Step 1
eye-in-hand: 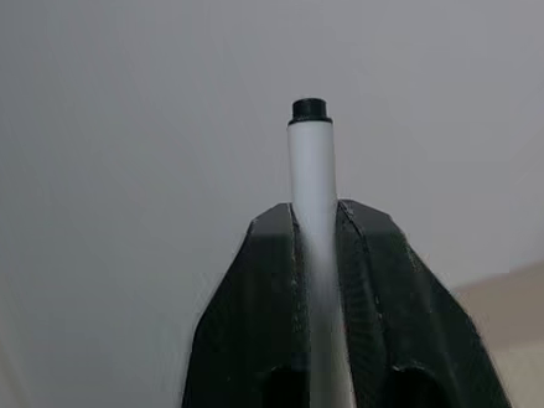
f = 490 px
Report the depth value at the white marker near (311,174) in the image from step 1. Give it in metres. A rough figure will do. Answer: 0.09 metres from the camera.
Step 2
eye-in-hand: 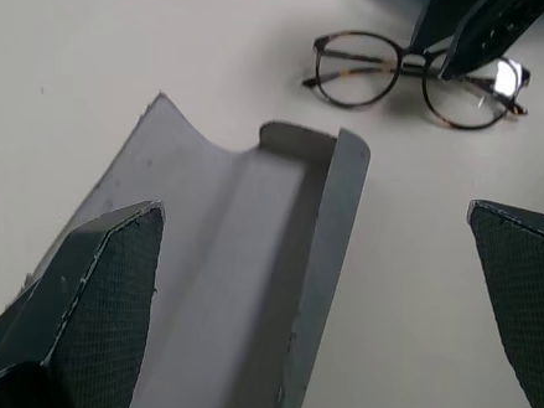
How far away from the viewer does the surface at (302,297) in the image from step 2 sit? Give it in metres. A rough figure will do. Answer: It's 0.18 metres away.
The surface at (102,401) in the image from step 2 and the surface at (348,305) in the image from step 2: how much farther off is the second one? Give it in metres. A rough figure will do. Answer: 0.14 metres farther.
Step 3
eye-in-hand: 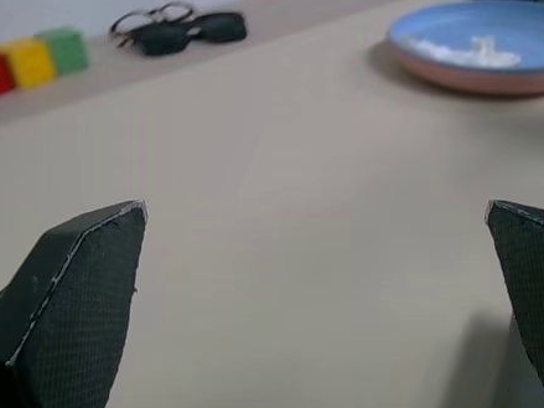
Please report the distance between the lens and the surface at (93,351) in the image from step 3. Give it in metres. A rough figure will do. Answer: The surface at (93,351) in the image from step 3 sits about 0.07 metres away.
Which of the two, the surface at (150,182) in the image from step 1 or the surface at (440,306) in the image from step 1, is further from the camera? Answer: Probably the surface at (150,182) in the image from step 1.
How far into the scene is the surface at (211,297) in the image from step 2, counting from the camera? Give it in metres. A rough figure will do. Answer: The depth is 0.22 metres.
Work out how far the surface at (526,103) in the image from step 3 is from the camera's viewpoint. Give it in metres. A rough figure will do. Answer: The depth is 0.39 metres.
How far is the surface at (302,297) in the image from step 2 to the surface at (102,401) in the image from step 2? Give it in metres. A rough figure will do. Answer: 0.12 metres or so.
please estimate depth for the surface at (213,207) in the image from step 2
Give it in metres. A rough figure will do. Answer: Somewhere near 0.25 metres.
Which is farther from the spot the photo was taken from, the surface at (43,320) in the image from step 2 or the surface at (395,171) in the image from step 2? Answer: I'd go with the surface at (395,171) in the image from step 2.
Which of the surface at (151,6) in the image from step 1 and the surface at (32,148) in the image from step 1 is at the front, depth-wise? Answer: The surface at (151,6) in the image from step 1, by the look of it.
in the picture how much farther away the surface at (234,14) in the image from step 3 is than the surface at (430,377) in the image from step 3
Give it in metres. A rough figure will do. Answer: The surface at (234,14) in the image from step 3 is 0.41 metres farther back.
